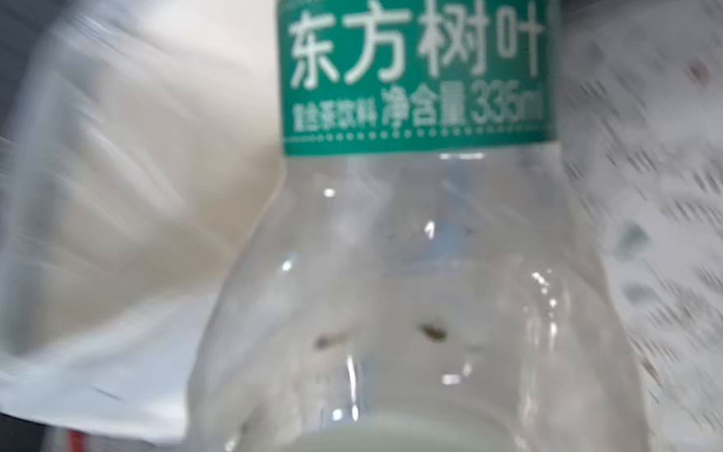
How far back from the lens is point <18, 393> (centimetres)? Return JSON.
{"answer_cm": 26.2}
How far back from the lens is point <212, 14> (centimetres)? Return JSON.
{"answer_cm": 35.0}
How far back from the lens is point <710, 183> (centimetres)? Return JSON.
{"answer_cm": 38.6}
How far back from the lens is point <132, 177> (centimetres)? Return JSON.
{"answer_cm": 36.9}
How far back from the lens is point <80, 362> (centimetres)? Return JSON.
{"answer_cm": 24.3}
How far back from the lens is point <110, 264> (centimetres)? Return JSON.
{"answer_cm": 34.9}
